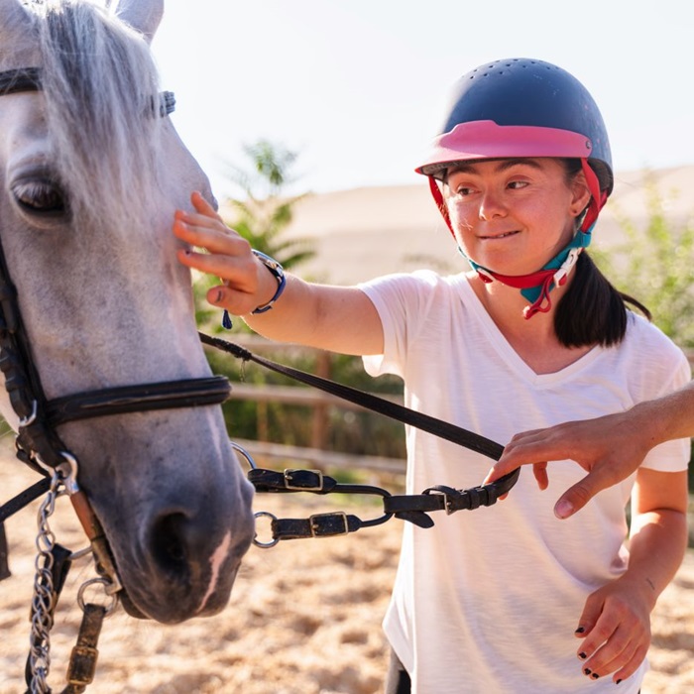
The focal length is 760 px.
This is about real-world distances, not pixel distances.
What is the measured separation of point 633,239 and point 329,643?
8.51 meters

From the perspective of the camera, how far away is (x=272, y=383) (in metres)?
12.3

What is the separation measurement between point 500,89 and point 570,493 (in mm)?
1173

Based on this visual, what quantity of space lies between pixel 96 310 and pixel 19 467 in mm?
7870

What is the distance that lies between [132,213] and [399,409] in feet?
2.95

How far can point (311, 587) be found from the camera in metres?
5.05

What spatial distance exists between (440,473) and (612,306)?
0.70 m

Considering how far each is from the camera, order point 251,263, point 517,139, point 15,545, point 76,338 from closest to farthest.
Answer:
point 76,338
point 251,263
point 517,139
point 15,545

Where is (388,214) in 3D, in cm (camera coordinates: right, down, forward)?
(282, -907, 5203)

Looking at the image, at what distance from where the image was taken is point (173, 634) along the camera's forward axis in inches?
167

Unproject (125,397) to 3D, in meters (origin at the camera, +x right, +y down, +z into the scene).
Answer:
(-0.41, 0.09, 1.41)

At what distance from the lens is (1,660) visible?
392cm

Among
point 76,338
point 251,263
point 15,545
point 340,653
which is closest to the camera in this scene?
point 76,338

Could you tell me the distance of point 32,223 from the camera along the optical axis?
58.1 inches

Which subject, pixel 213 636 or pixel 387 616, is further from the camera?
pixel 213 636

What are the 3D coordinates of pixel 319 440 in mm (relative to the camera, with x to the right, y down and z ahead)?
(-319, 1098, 8898)

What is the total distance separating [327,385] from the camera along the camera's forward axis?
7.06ft

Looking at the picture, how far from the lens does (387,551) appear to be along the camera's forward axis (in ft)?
18.9

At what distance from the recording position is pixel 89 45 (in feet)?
5.19

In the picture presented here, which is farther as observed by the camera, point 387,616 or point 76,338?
point 387,616

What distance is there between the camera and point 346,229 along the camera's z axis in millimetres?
44844

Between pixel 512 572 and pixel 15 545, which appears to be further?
pixel 15 545

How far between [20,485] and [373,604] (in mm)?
4384
